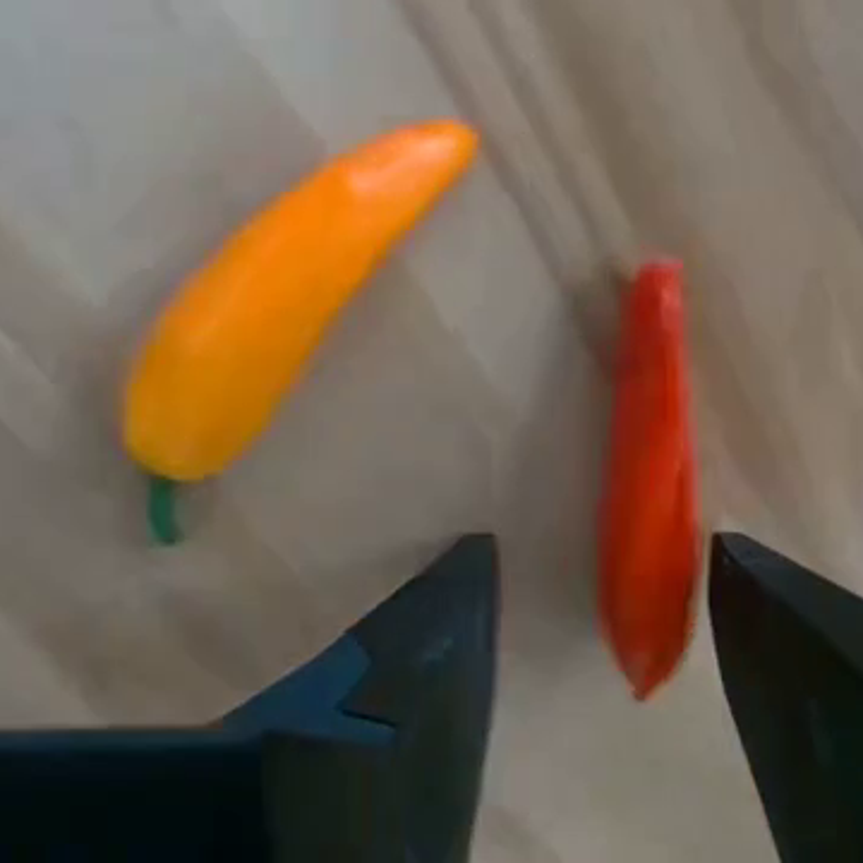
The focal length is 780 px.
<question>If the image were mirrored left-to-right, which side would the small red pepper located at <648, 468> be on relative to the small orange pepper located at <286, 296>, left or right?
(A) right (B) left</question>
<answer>B</answer>
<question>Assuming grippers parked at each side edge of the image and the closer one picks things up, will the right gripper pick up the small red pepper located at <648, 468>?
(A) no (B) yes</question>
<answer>B</answer>
